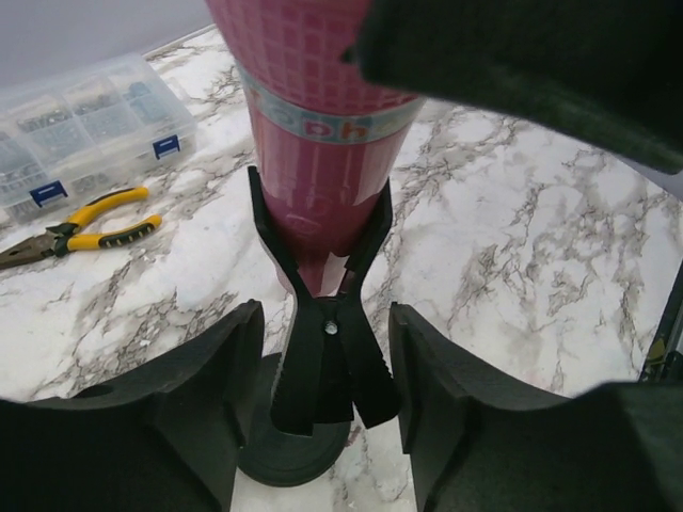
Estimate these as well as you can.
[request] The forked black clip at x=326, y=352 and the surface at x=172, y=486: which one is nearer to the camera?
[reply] the surface at x=172, y=486
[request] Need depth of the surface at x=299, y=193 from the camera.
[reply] 10.3 cm
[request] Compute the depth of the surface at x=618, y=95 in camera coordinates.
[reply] 6.2 cm
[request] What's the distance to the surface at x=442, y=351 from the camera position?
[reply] 9.9 cm
